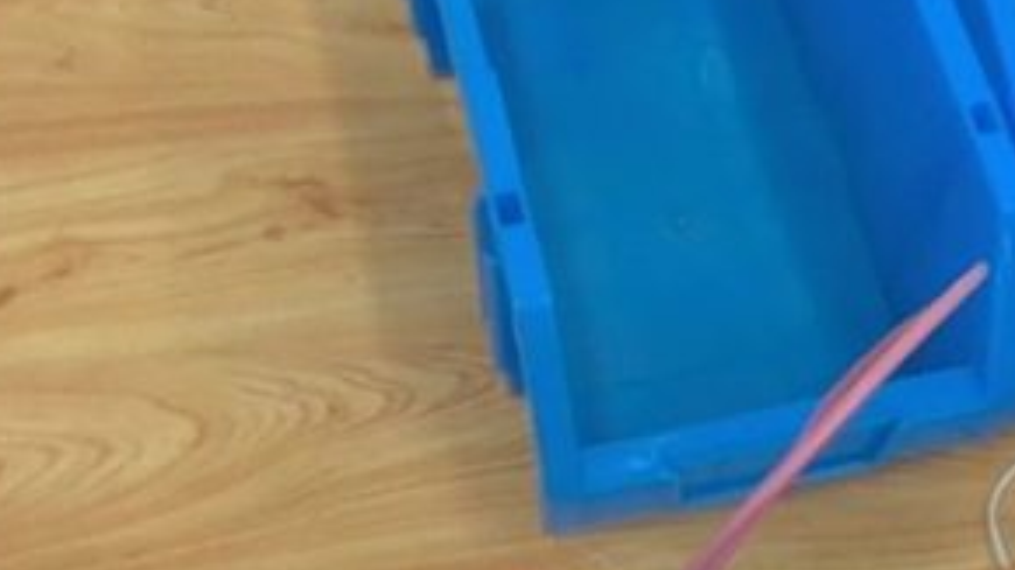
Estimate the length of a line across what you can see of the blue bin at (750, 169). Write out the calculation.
Physical span ≈ 14.9 cm
Opposite edges: (478, 149), (964, 32)
Apparent span = √((964 - 478)² + (149 - 32)²) = 500 px
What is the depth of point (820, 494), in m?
0.51
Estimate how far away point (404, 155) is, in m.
0.56
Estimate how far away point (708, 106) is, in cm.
56.3
